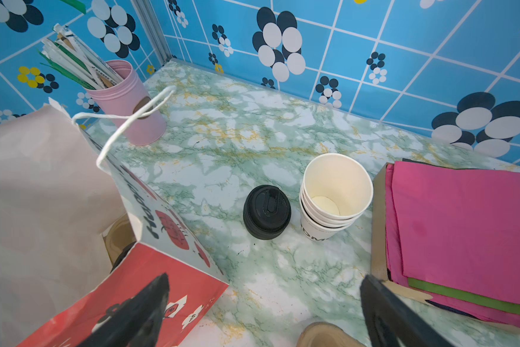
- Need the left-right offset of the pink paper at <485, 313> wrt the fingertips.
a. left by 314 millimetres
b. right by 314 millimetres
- b. right by 314 millimetres
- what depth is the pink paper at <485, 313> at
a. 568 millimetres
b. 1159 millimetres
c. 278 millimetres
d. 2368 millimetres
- c. 278 millimetres
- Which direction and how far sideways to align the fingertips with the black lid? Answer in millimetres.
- right by 9 millimetres
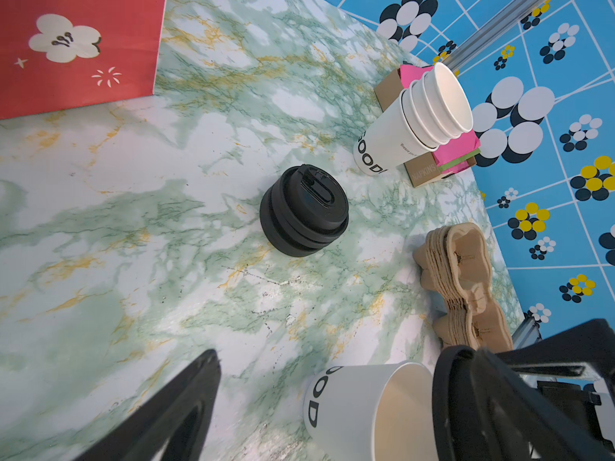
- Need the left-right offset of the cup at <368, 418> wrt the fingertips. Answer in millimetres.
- right by 18 millimetres
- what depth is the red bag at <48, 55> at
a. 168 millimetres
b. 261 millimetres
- a. 168 millimetres
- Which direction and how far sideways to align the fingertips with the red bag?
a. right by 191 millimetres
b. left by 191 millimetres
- b. left by 191 millimetres
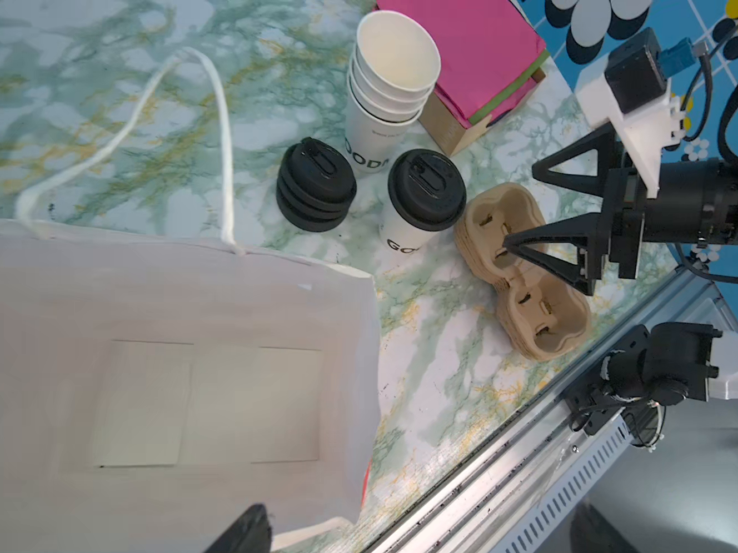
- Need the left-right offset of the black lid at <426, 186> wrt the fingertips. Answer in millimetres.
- right by 14 millimetres
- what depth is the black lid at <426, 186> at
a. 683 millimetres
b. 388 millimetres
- b. 388 millimetres
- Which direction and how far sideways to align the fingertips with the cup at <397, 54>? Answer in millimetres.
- left by 16 millimetres
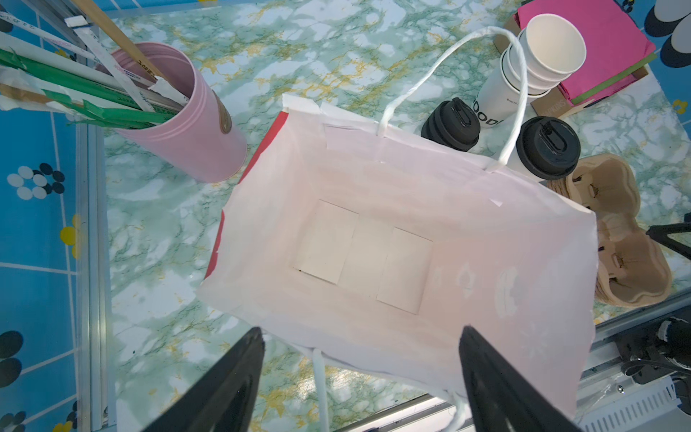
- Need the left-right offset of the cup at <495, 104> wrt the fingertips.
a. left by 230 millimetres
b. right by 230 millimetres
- b. right by 230 millimetres
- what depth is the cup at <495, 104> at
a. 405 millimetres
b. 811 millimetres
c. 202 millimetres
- a. 405 millimetres
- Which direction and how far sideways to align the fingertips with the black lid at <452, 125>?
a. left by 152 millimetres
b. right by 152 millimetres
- b. right by 152 millimetres
